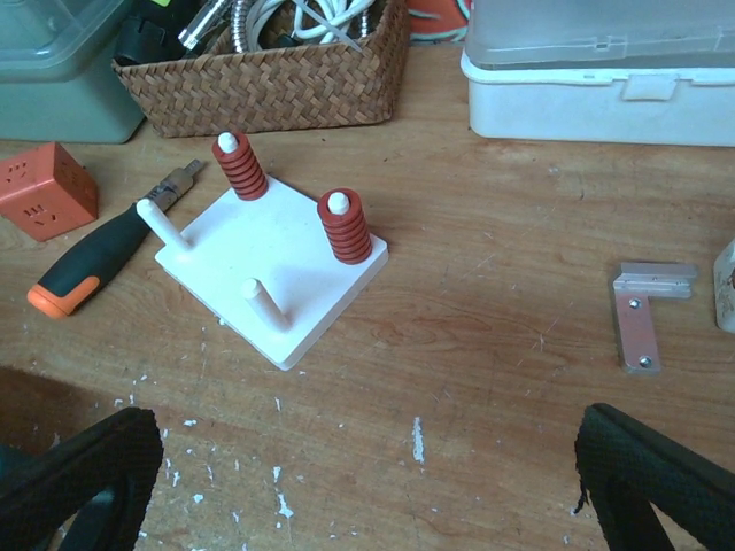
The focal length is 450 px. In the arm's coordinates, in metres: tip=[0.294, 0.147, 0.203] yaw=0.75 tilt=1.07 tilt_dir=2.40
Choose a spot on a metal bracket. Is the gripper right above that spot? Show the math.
Metal bracket: at (642, 316)
Where the gripper would land: (420, 519)
Error right in the image ~ 0.150 m
Error up in the image ~ 0.111 m
Image right, in the arm's axes = (cos(yaw), sin(yaw)) = (cos(0.75), sin(0.75)) = (0.732, 0.682)
Image up, in the arm's axes = (-sin(yaw), cos(yaw)) = (-0.682, 0.732)
Move = error right * image right + error up * image up = 0.150 * (0.732, 0.682) + 0.111 * (-0.682, 0.732) = (0.034, 0.184) m
New position = tip + move = (0.294, 0.147) + (0.034, 0.184) = (0.328, 0.331) m
Distance to move = sqrt(0.034**2 + 0.184**2) = 0.187 m
Lined up (within 0.02 m)? 0.187 >= 0.02, so no
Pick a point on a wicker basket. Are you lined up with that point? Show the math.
Wicker basket: at (270, 80)
Where the gripper would land: (420, 519)
Error right in the image ~ -0.106 m
Error up in the image ~ 0.337 m
Image right, in the arm's axes = (cos(yaw), sin(yaw)) = (cos(0.75), sin(0.75)) = (0.732, 0.682)
Image up, in the arm's axes = (-sin(yaw), cos(yaw)) = (-0.682, 0.732)
Move = error right * image right + error up * image up = -0.106 * (0.732, 0.682) + 0.337 * (-0.682, 0.732) = (-0.307, 0.174) m
New position = tip + move = (0.294, 0.147) + (-0.307, 0.174) = (-0.013, 0.321) m
Distance to move = sqrt((-0.307)**2 + 0.174**2) = 0.353 m
Lined up (within 0.02 m)? 0.353 >= 0.02, so no
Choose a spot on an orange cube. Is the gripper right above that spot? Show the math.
Orange cube: at (46, 189)
Where the gripper would land: (420, 519)
Error right in the image ~ -0.305 m
Error up in the image ~ 0.248 m
Image right, in the arm's axes = (cos(yaw), sin(yaw)) = (cos(0.75), sin(0.75)) = (0.732, 0.682)
Image up, in the arm's axes = (-sin(yaw), cos(yaw)) = (-0.682, 0.732)
Move = error right * image right + error up * image up = -0.305 * (0.732, 0.682) + 0.248 * (-0.682, 0.732) = (-0.392, -0.026) m
New position = tip + move = (0.294, 0.147) + (-0.392, -0.026) = (-0.098, 0.121) m
Distance to move = sqrt((-0.392)**2 + (-0.026)**2) = 0.393 m
Lined up (within 0.02 m)? 0.393 >= 0.02, so no
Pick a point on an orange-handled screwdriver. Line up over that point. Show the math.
Orange-handled screwdriver: at (98, 258)
Where the gripper would land: (420, 519)
Error right in the image ~ -0.249 m
Error up in the image ~ 0.187 m
Image right, in the arm's axes = (cos(yaw), sin(yaw)) = (cos(0.75), sin(0.75)) = (0.732, 0.682)
Image up, in the arm's axes = (-sin(yaw), cos(yaw)) = (-0.682, 0.732)
Move = error right * image right + error up * image up = -0.249 * (0.732, 0.682) + 0.187 * (-0.682, 0.732) = (-0.310, -0.033) m
New position = tip + move = (0.294, 0.147) + (-0.310, -0.033) = (-0.016, 0.114) m
Distance to move = sqrt((-0.310)**2 + (-0.033)**2) = 0.312 m
Lined up before moving (within 0.02 m)? 0.312 >= 0.02, so no
